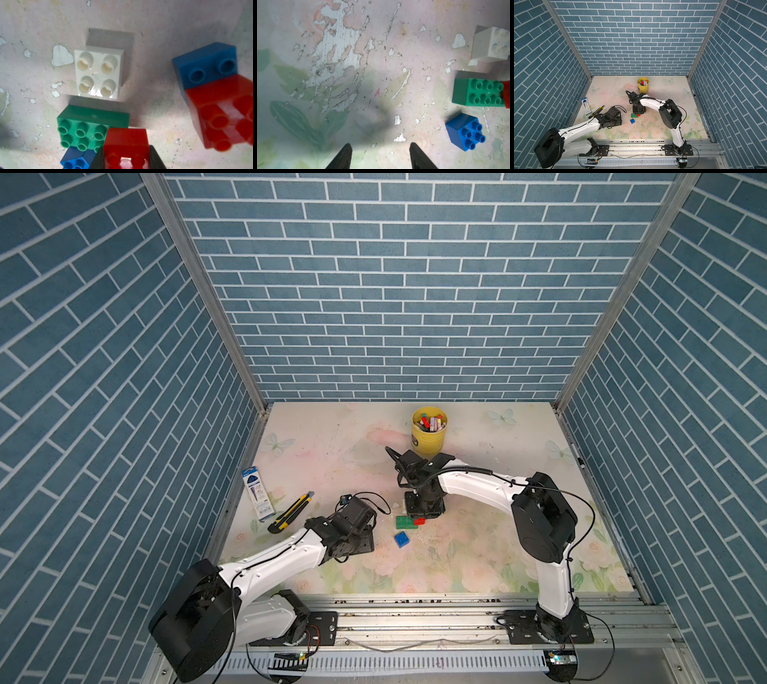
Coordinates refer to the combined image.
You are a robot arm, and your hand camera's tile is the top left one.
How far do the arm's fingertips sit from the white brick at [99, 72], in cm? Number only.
6
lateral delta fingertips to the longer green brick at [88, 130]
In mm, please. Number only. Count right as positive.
-33
